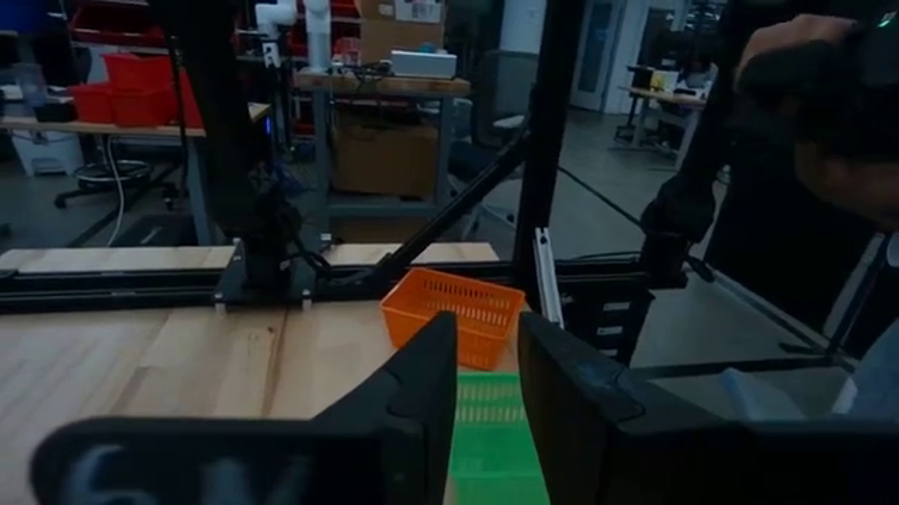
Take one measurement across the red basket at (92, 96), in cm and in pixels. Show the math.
True size: about 15.9 cm
Edge pixels: (89, 84), (94, 123)
Size in pixels = sqrt((94 - 89)^2 + (123 - 84)^2) = 39 px
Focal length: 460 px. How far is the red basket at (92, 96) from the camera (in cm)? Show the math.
Depth = focal length * true size / size in pixels = 460 * 15.9 / 39 = 187.5 cm
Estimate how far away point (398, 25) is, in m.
2.519
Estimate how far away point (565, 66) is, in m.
0.572
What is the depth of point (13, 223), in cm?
283.1
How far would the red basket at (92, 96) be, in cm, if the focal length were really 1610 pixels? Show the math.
Depth = focal length * true size / size in pixels = 1610 * 15.9 / 39 = 656.4 cm
